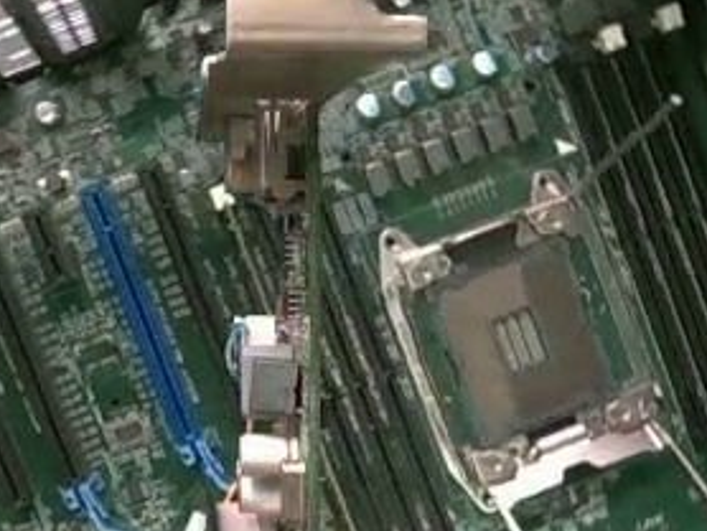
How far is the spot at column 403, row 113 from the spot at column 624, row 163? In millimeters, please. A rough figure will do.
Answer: ~77 mm
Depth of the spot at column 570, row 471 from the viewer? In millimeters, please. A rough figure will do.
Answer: It's 345 mm away.
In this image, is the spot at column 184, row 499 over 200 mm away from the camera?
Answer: yes
